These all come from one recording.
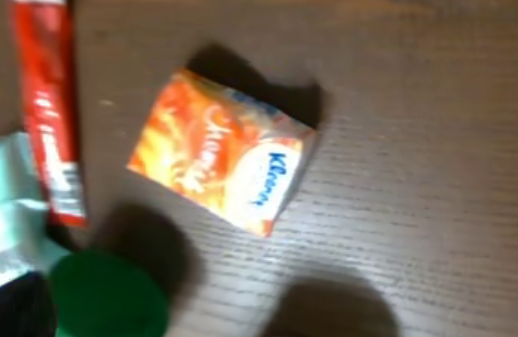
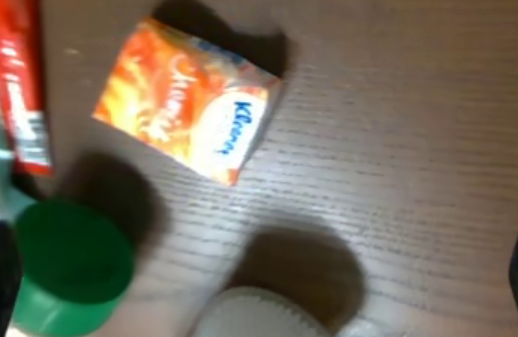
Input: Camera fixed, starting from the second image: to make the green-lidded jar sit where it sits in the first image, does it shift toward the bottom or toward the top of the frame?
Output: Toward the bottom.
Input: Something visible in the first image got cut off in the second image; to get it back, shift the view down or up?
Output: Up.
